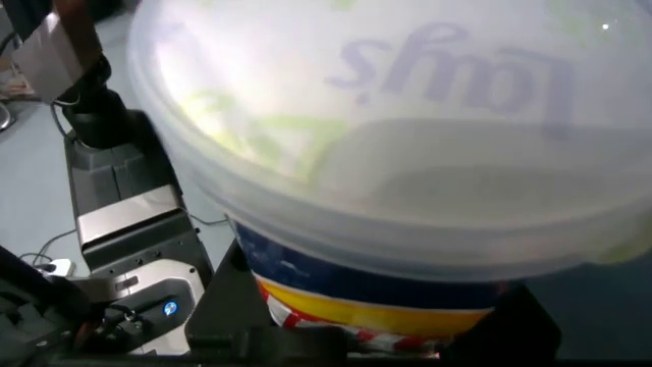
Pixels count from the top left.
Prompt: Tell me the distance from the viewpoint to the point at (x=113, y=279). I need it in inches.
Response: 16.7 inches, roughly.

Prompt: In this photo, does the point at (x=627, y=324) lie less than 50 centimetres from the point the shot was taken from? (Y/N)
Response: Y

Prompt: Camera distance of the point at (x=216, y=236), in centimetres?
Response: Maybe 133.2 centimetres.

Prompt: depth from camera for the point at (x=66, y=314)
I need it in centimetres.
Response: Maybe 31.5 centimetres.

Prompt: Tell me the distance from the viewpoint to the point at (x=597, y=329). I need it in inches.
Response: 8.8 inches from the camera.

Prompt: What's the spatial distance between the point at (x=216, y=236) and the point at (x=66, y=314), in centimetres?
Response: About 103.8 centimetres, straight-line.

